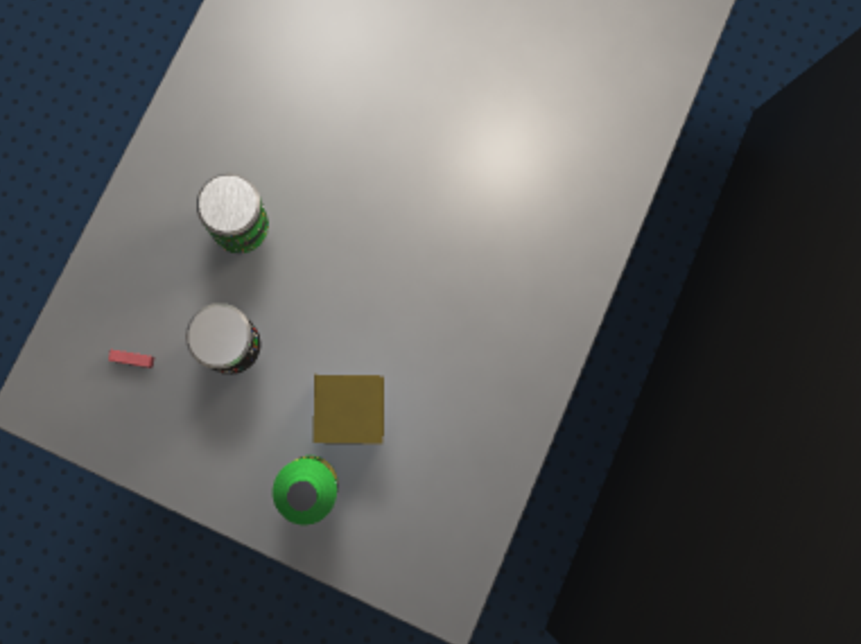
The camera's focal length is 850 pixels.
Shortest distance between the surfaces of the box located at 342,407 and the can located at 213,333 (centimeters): 7.8
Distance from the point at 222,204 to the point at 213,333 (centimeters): 14.8
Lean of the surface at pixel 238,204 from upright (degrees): 90
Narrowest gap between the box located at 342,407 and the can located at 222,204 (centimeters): 18.0
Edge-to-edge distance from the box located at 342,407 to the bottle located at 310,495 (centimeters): 1.6
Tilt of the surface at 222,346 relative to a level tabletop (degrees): 0
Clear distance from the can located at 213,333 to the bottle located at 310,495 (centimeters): 12.5
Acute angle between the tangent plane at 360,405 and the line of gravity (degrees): 90
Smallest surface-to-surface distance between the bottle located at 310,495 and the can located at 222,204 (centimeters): 26.3
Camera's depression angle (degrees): 81
